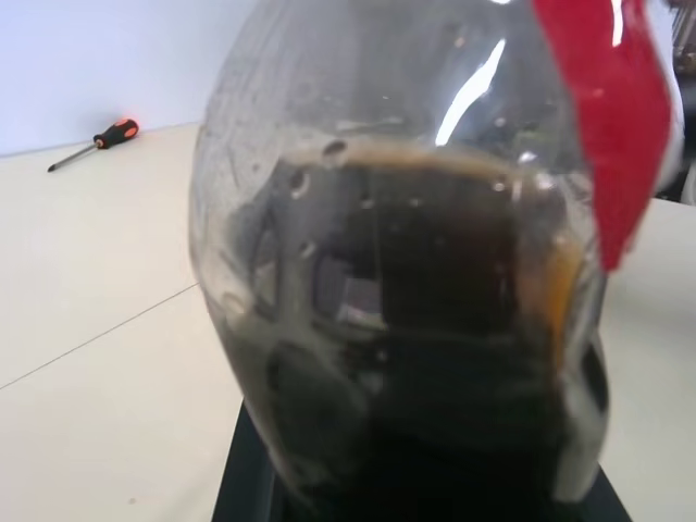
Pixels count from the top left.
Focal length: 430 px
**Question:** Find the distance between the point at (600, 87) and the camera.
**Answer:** The point at (600, 87) sits about 14.4 cm away.

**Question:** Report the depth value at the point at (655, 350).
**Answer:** Depth: 27.5 cm.

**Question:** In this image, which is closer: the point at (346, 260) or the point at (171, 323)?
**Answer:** I'd say the point at (346, 260).

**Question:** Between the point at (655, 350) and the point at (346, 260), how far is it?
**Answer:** Around 26.2 cm.

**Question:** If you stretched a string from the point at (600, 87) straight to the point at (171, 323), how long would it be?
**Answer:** I'd say 25.8 cm.

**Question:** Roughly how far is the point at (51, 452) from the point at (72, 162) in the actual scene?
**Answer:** Roughly 43.5 cm in a straight line.

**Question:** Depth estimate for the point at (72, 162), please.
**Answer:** Looks like 51.5 cm.

